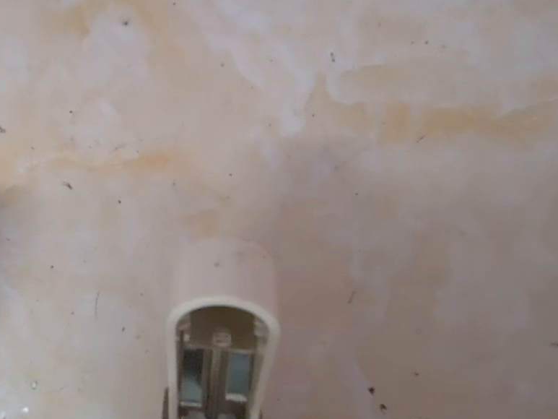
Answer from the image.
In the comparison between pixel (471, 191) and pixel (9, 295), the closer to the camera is pixel (9, 295).
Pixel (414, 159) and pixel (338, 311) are 0.052 m apart.
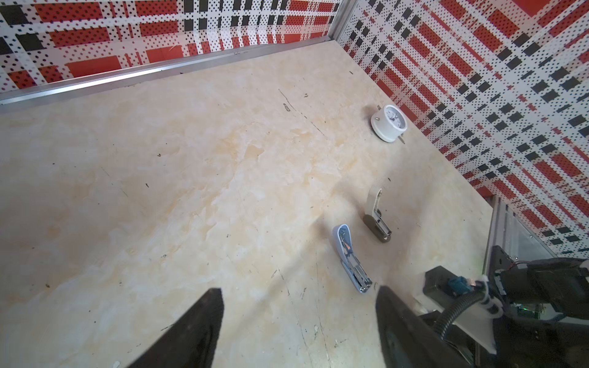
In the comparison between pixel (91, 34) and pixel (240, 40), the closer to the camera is pixel (91, 34).
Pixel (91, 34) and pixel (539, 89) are 0.927 m apart.
